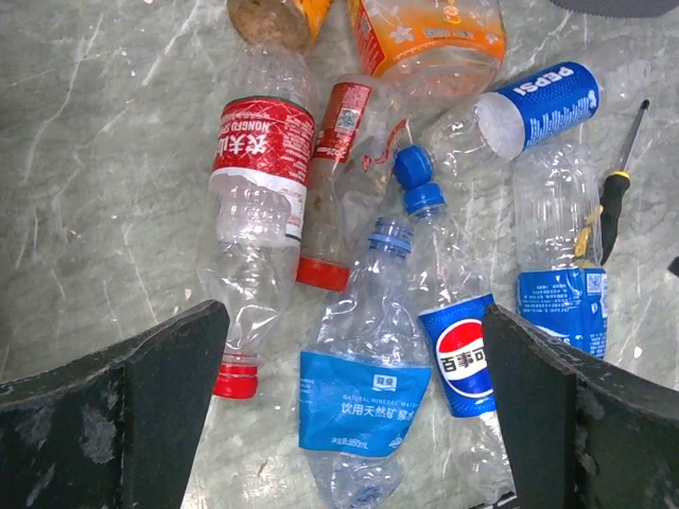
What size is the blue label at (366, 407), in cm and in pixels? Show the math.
Actual span ≈ 7.8 cm
Opposite edges: (299, 399), (415, 414)
Span in the image = sqrt((415 - 299)^2 + (414 - 399)^2) = 117 px
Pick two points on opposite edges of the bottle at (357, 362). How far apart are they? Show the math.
Actual span ≈ 8.9 cm
Opposite edges: (300, 361), (430, 364)
Span in the image = sqrt((430 - 300)^2 + (364 - 361)^2) = 130 px
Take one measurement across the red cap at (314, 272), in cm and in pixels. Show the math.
Actual span ≈ 3.6 cm
Opposite edges: (297, 268), (347, 280)
Span in the image = sqrt((347 - 297)^2 + (280 - 268)^2) = 51 px
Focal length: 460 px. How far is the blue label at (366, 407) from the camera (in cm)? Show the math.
Distance = focal length * actual span / span in the image = 460 * 7.8 / 117 = 30.7 cm
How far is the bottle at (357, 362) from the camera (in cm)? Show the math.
Distance = focal length * actual span / span in the image = 460 * 8.9 / 130 = 31.5 cm
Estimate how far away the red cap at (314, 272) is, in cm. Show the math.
Distance = focal length * actual span / span in the image = 460 * 3.6 / 51 = 32.5 cm
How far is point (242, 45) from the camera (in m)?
0.35
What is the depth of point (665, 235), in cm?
44.1
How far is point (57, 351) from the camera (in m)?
0.29
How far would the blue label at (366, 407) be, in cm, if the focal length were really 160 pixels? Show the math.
Distance = focal length * actual span / span in the image = 160 * 7.8 / 117 = 10.7 cm
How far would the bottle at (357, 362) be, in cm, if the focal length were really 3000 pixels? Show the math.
Distance = focal length * actual span / span in the image = 3000 * 8.9 / 130 = 205.4 cm
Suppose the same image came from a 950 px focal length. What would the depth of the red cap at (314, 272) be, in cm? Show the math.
Distance = focal length * actual span / span in the image = 950 * 3.6 / 51 = 67.1 cm
